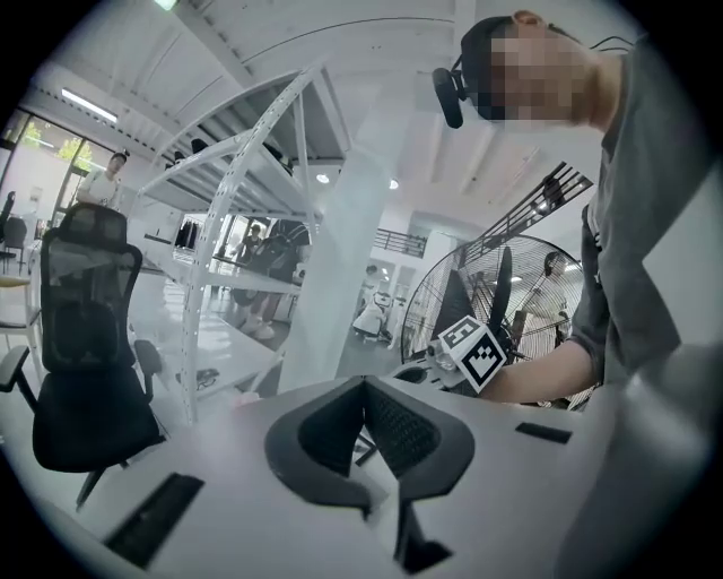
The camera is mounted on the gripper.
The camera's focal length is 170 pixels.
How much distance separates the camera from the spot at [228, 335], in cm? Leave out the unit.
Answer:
88.6
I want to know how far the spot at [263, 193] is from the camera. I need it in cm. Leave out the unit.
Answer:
73.1
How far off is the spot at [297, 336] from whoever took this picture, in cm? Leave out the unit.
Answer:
73.7
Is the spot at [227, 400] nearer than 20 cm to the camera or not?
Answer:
No
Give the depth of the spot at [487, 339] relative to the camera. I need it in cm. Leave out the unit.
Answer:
18.7
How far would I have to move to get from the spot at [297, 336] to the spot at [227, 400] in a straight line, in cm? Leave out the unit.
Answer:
39.0
